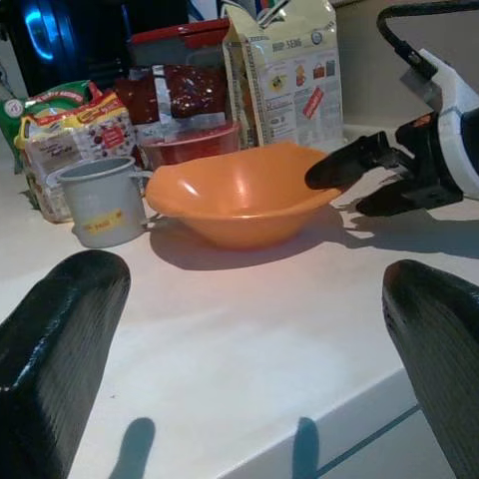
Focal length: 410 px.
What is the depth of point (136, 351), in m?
0.254
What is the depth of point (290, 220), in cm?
30.8
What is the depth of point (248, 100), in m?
0.530
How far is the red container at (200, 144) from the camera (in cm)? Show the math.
True size ~ 11.2 cm
Endpoints: (147, 156), (238, 136)
Size in the image = sqrt((238 - 147)**2 + (156 - 136)**2) = 93 px
Distance = focal length * true size / size in the image = 410 * 11.2 / 93 = 49.4 cm
